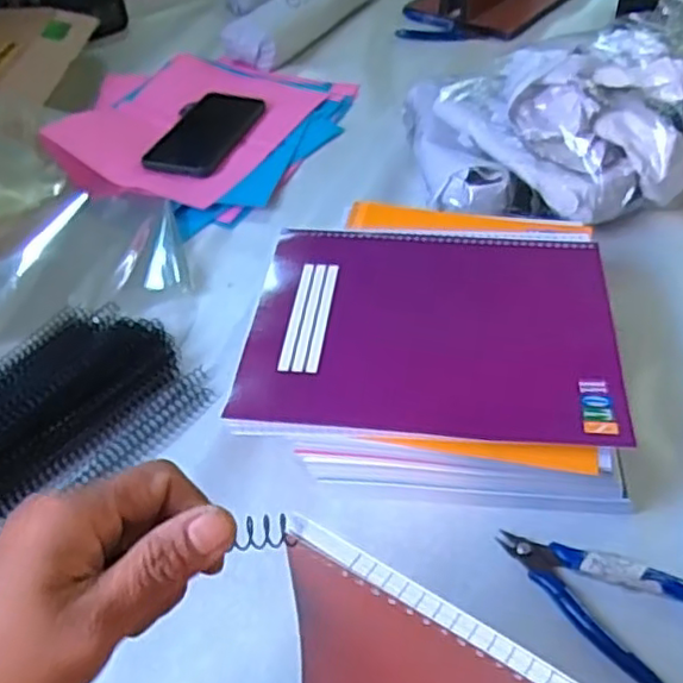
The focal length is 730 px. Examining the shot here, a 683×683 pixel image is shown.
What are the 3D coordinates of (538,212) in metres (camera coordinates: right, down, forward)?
(0.178, -0.117, 0.663)

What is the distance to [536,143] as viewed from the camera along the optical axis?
66.4cm

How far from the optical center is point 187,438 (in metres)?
0.535

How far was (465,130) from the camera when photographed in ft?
2.284

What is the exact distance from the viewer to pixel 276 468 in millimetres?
511

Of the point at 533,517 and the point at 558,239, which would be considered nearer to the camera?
the point at 533,517

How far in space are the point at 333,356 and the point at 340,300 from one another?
4.6 centimetres

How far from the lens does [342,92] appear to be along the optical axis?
2.940 feet

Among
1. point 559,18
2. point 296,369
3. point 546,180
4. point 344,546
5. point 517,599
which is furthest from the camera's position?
point 559,18

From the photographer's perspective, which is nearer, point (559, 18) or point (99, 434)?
point (99, 434)

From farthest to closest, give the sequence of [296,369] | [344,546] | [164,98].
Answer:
[164,98] → [296,369] → [344,546]

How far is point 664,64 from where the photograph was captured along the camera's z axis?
64.6 centimetres

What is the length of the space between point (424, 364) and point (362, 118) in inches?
17.22

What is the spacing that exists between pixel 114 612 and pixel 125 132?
2.247ft

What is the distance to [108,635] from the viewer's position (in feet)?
0.759

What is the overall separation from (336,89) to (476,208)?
33.4 cm

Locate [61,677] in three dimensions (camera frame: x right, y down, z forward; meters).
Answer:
(-0.087, 0.105, 0.226)

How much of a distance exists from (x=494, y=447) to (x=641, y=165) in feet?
1.068

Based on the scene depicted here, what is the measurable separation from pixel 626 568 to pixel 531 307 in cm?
18.2

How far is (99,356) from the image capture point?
0.566 metres

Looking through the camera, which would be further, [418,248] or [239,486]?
[418,248]

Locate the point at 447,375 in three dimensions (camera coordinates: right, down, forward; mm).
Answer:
(72, 23, 493)

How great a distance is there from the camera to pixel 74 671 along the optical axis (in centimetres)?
22.8
